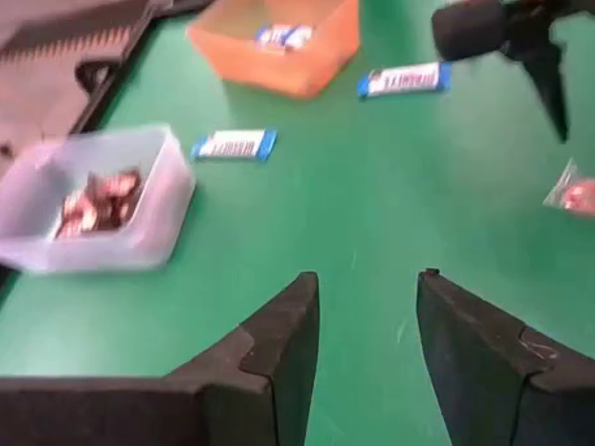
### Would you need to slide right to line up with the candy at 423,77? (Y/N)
Y

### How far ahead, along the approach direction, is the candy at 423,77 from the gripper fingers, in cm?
35.7

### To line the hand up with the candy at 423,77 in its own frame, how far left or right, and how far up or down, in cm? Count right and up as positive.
8.4, 4.2

